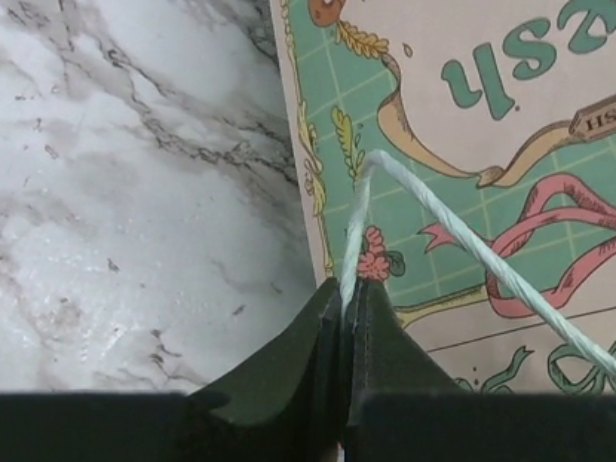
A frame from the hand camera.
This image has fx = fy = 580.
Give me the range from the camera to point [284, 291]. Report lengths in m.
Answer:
Approximately 0.273 m.
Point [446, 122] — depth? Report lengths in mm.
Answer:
Approximately 173 mm.
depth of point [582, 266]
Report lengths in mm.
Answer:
Approximately 146 mm.
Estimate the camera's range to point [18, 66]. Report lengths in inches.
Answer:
Approximately 10.2 in.
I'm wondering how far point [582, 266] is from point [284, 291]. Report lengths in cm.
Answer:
Approximately 15.2 cm.
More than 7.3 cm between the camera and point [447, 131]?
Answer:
Yep.
